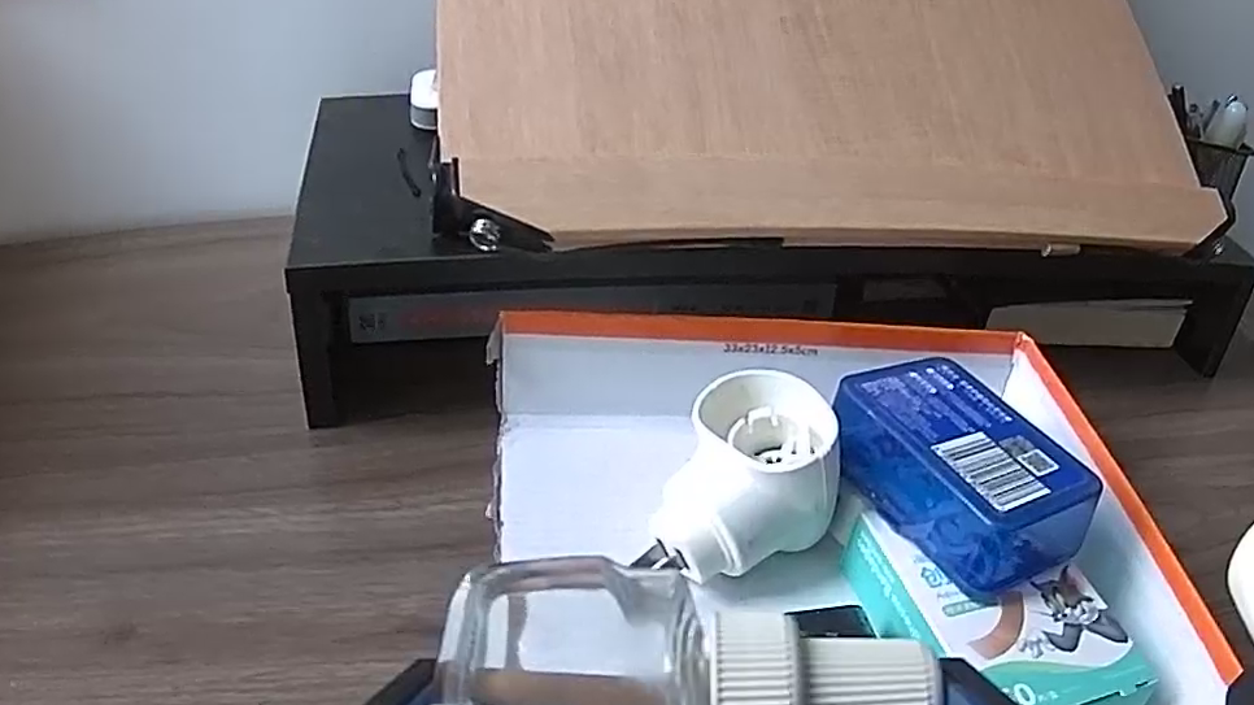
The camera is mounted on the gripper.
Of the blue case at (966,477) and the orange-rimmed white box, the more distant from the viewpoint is the orange-rimmed white box.
